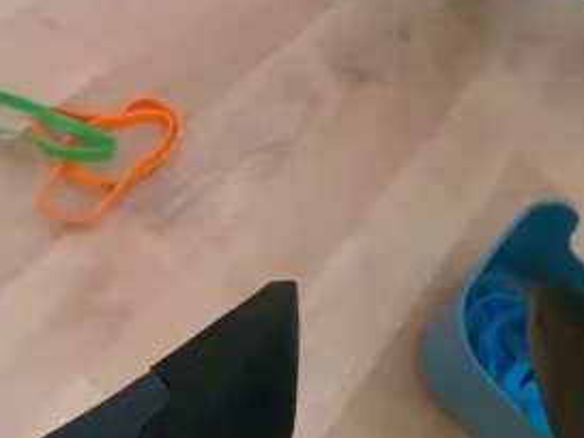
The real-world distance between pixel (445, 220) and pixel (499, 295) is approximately 5.2 centimetres.
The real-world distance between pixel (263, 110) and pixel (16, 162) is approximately 12.1 centimetres.
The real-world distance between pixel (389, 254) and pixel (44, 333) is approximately 16.3 centimetres.
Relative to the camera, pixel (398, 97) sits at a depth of 39.4 centimetres.
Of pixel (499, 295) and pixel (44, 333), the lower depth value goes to pixel (44, 333).
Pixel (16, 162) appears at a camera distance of 31.2 centimetres.
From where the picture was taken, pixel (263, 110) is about 36.3 centimetres away.
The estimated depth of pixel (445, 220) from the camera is 36.8 centimetres.
